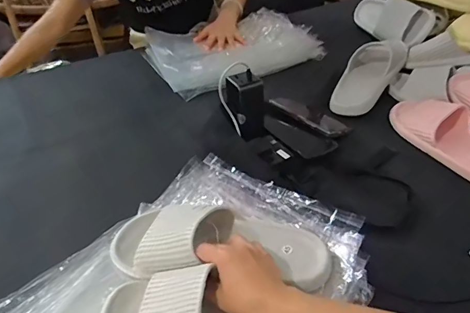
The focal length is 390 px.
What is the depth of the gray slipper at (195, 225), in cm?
50.3
